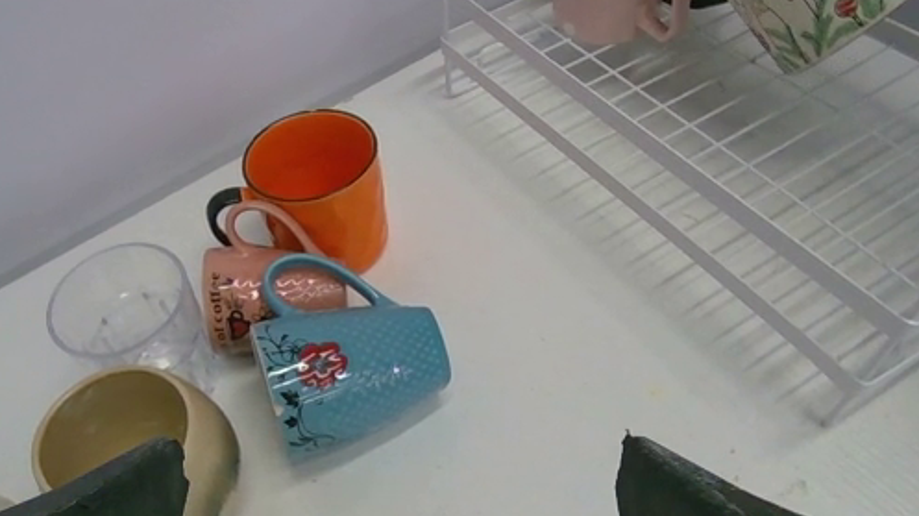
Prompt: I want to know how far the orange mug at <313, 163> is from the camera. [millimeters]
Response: 514 mm

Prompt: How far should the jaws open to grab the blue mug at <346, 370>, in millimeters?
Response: 102 mm

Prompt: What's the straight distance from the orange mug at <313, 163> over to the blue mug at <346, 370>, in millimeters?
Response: 192 mm

